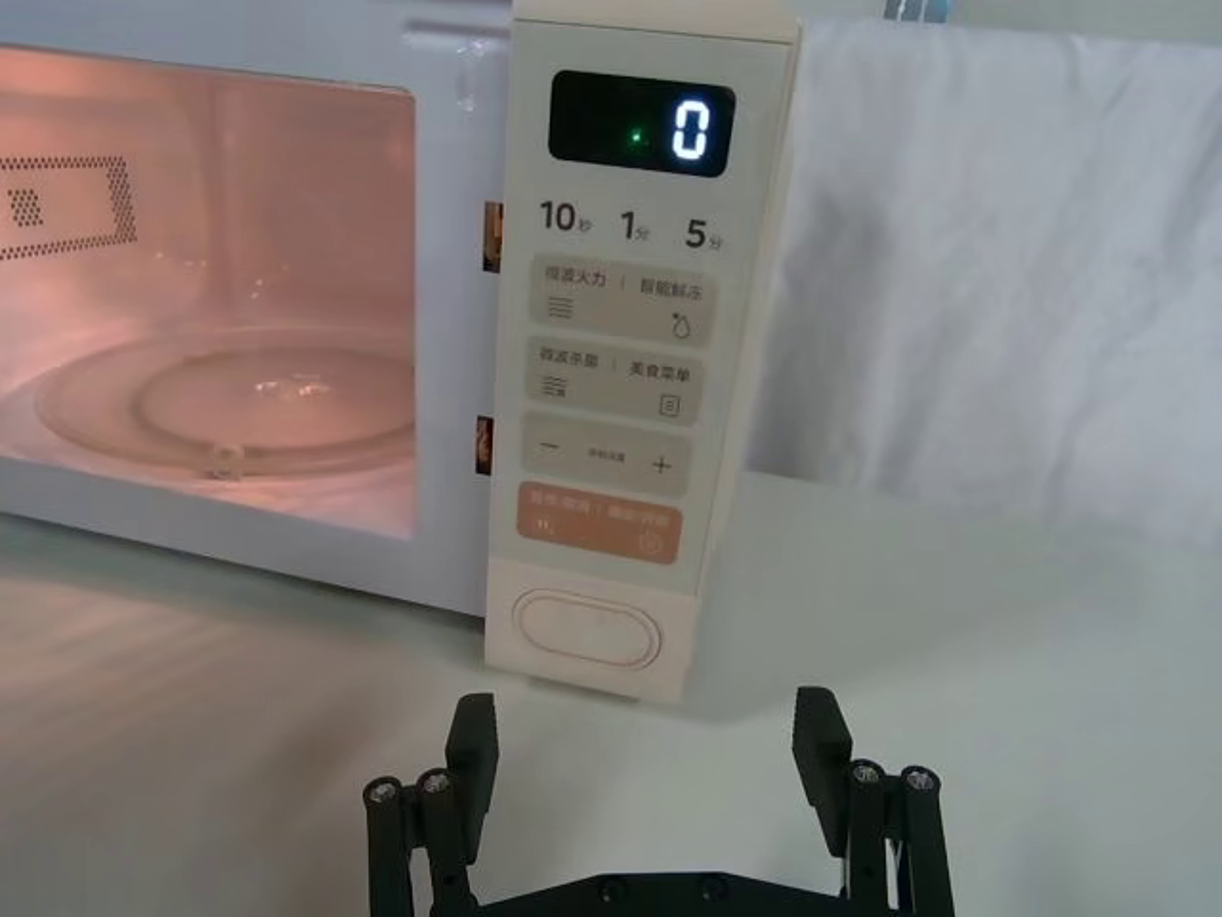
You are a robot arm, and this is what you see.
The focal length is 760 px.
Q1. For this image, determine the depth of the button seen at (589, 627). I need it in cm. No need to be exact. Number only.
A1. 29

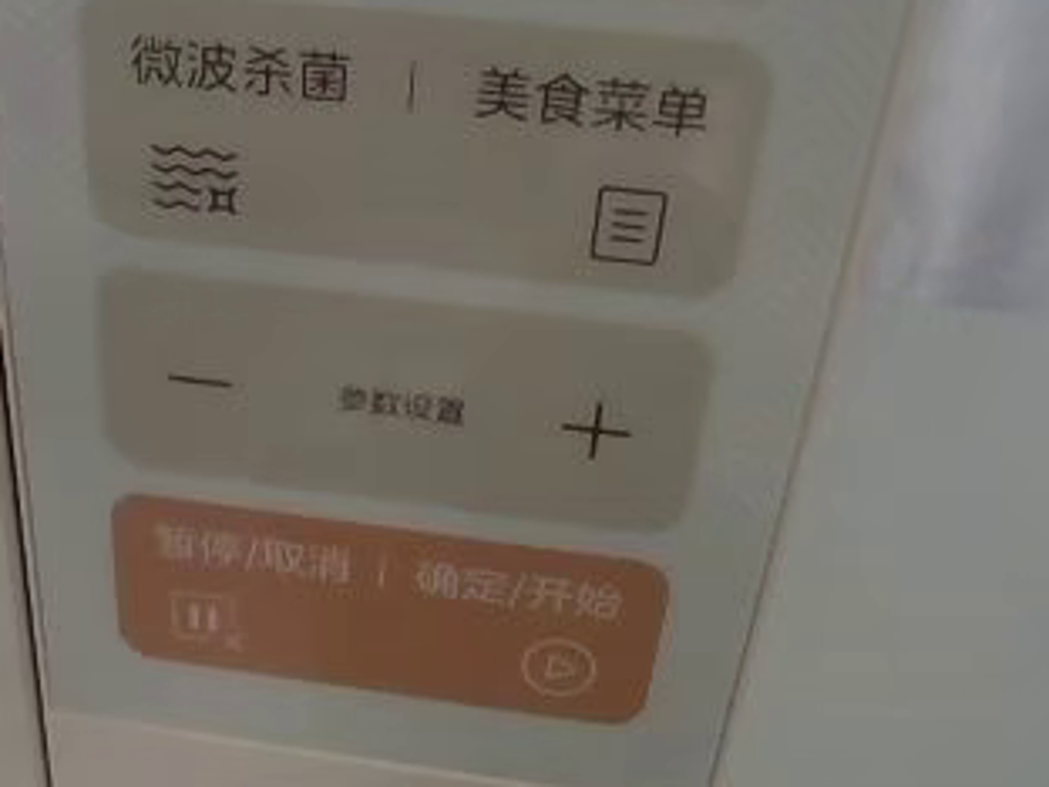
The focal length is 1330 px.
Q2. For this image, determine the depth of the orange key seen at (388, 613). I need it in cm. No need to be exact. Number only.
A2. 14

